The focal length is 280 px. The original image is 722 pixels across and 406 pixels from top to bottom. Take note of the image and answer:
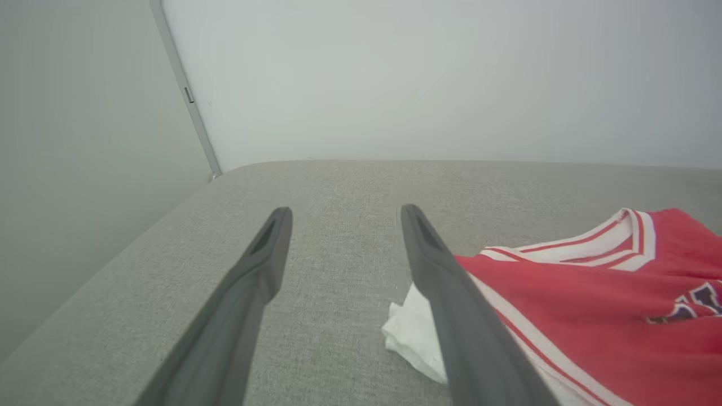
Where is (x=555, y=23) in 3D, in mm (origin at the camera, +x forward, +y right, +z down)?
(484, 354, -310)

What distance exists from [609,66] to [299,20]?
60.8 cm

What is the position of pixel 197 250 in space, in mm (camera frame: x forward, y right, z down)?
(310, -185, 63)

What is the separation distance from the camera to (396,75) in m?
0.578

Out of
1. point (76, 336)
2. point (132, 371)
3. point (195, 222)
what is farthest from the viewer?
point (195, 222)

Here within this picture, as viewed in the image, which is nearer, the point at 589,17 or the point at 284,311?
the point at 284,311

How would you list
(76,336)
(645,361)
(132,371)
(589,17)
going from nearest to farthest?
(645,361)
(132,371)
(76,336)
(589,17)

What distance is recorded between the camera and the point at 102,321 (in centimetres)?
24.0

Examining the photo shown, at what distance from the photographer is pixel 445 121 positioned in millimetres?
605

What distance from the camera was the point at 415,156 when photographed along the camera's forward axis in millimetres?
657

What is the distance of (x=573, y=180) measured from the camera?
37.3 cm

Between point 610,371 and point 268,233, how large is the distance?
0.235 metres

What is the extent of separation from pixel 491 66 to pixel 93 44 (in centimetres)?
72.4

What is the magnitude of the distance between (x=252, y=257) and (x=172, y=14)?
0.758 metres

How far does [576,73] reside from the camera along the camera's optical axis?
1.690ft

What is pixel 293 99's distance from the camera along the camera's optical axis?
643 millimetres

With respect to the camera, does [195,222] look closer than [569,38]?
Yes

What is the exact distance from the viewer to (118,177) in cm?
51.0

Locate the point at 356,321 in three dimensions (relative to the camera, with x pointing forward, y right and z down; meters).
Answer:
(0.216, -0.004, 0.099)

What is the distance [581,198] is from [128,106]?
0.766 meters

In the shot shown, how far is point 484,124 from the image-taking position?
1.947 feet

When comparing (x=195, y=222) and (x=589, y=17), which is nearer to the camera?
(x=195, y=222)

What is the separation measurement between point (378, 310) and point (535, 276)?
129 mm
